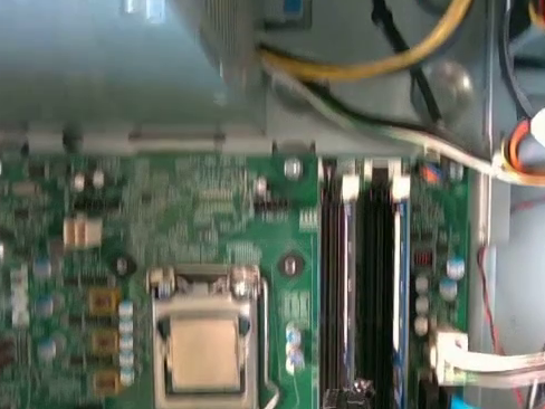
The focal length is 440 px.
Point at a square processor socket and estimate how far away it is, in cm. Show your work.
Position in the image: (204, 344)
Edge pixels: (203, 316), (203, 391)
Span in pixels = 391 - 316 = 75 px
True span ~ 3.4 cm
Distance = focal length * true span / span in pixels = 440 * 3.4 / 75 = 19.9 cm
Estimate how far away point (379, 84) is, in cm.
20.7
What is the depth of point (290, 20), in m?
0.20
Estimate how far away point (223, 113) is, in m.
0.15
